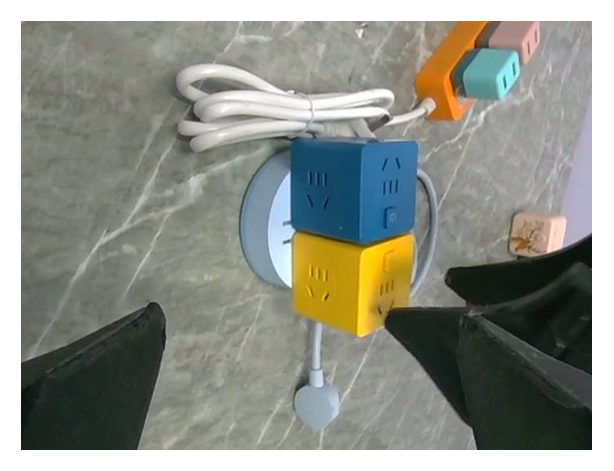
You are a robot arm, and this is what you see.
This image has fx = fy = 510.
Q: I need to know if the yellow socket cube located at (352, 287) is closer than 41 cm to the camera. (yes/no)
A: yes
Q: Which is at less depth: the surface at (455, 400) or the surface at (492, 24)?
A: the surface at (455, 400)
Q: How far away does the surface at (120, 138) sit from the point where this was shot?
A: 28.0 cm
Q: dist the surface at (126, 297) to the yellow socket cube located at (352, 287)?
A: 13.3 cm
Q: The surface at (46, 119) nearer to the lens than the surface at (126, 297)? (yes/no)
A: yes
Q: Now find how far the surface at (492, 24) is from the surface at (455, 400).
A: 36.3 cm
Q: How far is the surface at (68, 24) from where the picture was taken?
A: 25.2 cm
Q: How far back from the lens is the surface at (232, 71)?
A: 28.8 cm
